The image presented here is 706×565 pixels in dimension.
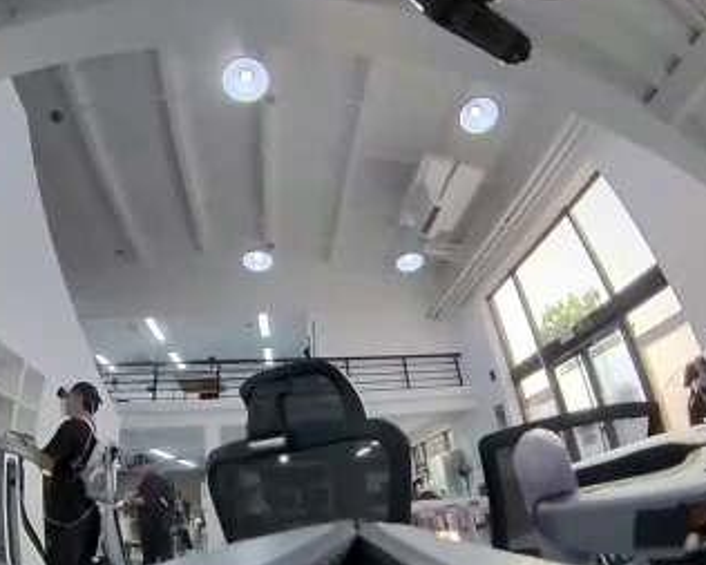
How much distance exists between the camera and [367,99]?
15.063 ft

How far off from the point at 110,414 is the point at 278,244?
4.27 metres

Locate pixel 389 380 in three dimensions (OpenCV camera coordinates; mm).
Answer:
(710, 1873, 6213)

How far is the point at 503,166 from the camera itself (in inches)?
205.35

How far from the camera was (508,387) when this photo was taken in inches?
214.04

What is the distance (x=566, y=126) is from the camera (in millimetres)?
3940

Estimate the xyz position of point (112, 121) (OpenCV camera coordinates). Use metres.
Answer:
(-3.403, -2.465, 4.236)

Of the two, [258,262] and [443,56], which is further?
[258,262]

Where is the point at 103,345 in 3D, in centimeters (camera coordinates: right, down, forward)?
(-485.9, 101.6, 564.0)

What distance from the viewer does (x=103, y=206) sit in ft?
16.71

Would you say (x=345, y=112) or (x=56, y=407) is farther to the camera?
(x=345, y=112)

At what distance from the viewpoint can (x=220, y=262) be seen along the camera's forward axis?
641.8cm

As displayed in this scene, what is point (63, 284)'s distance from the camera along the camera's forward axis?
8.639 ft

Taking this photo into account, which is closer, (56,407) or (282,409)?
(282,409)

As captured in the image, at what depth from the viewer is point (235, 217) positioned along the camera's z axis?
236.78 inches

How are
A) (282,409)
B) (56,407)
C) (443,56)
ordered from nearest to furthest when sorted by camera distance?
(282,409), (443,56), (56,407)

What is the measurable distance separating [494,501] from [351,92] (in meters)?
5.09

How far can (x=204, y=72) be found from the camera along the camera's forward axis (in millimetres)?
4112

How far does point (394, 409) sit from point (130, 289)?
18.034 feet

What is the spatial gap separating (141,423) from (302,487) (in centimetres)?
563.0

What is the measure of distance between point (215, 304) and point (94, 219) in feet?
8.81

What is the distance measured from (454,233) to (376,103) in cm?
276.4

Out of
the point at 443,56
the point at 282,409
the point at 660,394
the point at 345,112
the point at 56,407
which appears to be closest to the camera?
the point at 282,409
